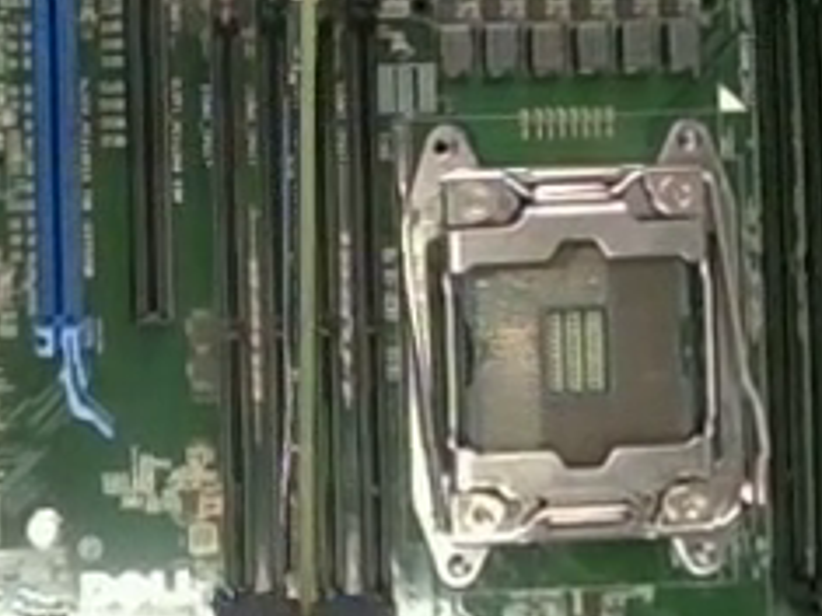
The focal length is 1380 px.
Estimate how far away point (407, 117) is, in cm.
31.4
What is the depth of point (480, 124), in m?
0.32
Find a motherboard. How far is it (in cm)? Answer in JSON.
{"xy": [145, 180], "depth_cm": 31.2}
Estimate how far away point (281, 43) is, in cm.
31.2
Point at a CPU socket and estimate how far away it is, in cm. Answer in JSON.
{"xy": [585, 407], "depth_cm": 31.1}
